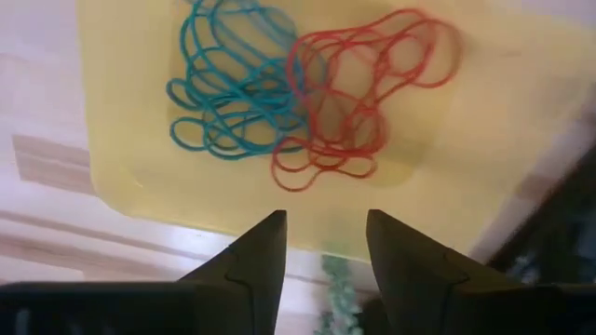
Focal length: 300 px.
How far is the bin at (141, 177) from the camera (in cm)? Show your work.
Physical span ≈ 31.3 cm
Edge pixels: (88, 130), (565, 130)
Span in the image = 565 − 88 = 477 px
Depth = focal length × physical span / span in the image = 300 × 31.3 / 477 = 19.7 cm
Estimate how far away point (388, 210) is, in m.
0.23
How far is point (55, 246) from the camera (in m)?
0.25
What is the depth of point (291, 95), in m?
0.18
